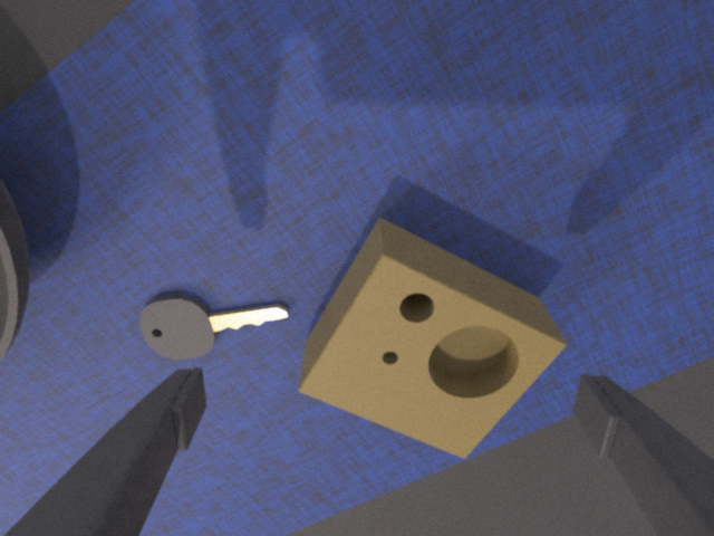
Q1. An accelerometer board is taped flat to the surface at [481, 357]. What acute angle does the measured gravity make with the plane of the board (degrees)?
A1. 90

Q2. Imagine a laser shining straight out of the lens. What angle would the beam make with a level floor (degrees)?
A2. 63

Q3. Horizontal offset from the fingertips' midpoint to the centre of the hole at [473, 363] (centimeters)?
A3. 3.2

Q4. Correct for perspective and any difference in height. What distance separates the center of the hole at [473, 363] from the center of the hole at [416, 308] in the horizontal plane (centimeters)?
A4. 3.0

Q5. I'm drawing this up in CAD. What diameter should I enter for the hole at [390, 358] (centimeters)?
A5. 0.5

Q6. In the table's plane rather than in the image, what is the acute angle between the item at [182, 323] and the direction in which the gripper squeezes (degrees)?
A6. 10

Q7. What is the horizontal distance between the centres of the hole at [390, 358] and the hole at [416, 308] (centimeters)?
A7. 2.1

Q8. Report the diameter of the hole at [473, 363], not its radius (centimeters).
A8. 3.0

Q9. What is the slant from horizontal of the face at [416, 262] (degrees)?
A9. 90

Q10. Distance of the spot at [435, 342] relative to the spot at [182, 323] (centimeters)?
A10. 9.8

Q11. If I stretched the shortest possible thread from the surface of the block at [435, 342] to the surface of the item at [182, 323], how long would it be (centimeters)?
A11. 1.2

